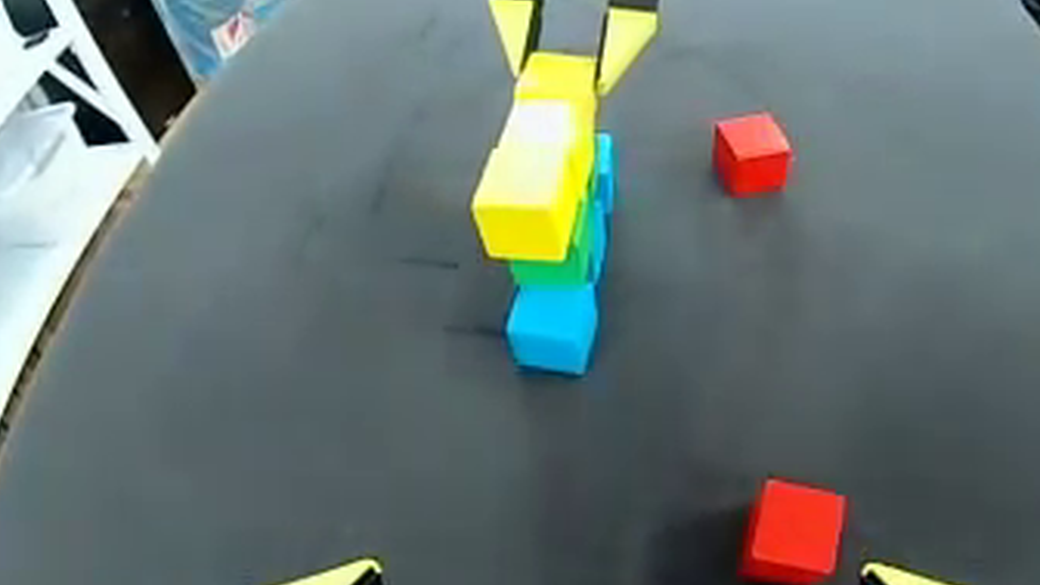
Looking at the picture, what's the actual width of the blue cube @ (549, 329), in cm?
Roughly 3.7 centimeters
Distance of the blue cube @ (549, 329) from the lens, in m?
Roughly 0.263 meters
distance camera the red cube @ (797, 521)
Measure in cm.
Roughly 21.8 centimeters
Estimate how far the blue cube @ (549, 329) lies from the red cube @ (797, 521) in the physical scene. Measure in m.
Roughly 0.122 meters
